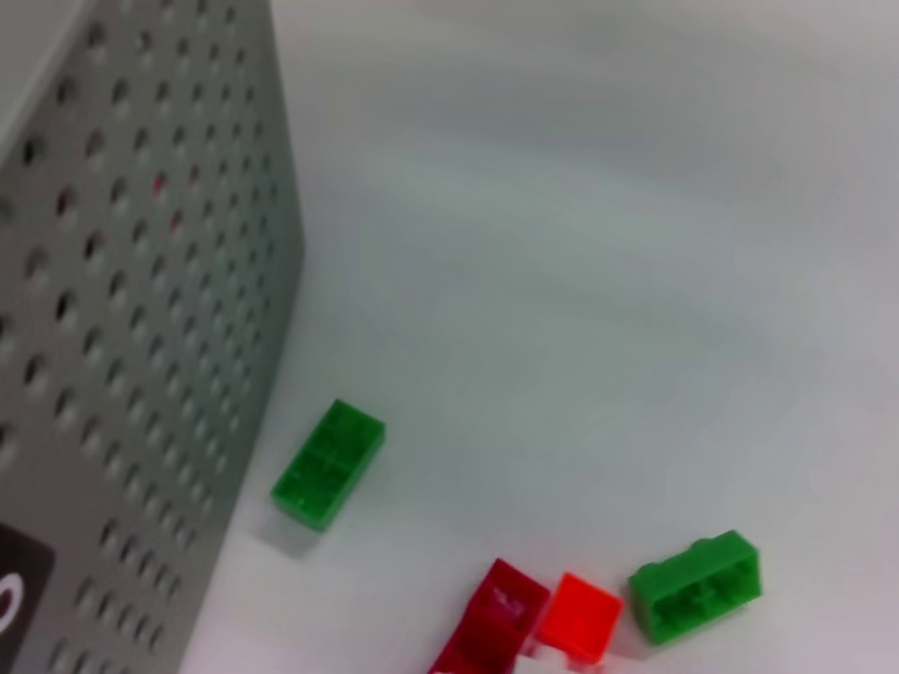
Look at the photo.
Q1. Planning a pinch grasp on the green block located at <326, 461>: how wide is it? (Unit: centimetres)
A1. Just about 1.7 centimetres.

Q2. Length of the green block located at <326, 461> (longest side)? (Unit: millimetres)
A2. Approximately 33 millimetres.

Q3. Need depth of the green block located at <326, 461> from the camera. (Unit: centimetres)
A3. The depth is 22.3 centimetres.

